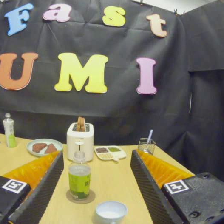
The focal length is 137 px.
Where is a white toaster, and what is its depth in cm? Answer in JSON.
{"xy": [79, 141], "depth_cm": 56.6}
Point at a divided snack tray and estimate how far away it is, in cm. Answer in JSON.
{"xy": [110, 152], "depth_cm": 68.1}
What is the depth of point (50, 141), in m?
0.744
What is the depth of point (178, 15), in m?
0.950
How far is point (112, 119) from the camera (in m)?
0.885
